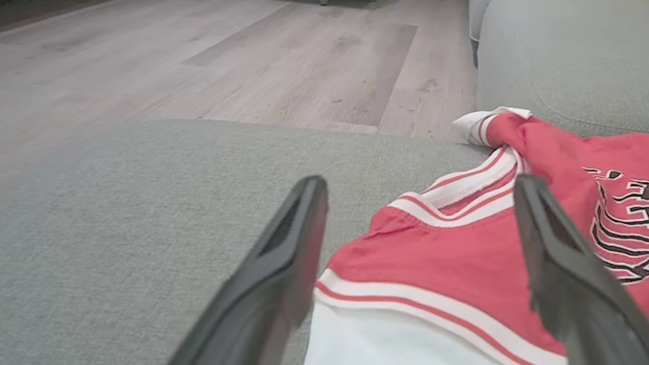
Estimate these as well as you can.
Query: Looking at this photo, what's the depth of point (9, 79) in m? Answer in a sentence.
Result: The distance between the lens and point (9, 79) is 1.542 meters.
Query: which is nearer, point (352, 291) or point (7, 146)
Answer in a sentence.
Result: Of point (352, 291) and point (7, 146), the shallower in depth is point (352, 291).
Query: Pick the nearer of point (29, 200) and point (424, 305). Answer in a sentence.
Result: From the camera's viewpoint, the closer of point (29, 200) and point (424, 305) is point (424, 305).
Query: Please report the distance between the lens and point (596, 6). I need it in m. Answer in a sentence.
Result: The depth of point (596, 6) is 1.053 meters.
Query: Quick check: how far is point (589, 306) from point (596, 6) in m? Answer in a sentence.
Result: The real-world distance between point (589, 306) and point (596, 6) is approximately 1.253 meters.
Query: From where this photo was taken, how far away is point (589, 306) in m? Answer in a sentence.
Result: Point (589, 306) has a depth from the camera of 0.068 meters.
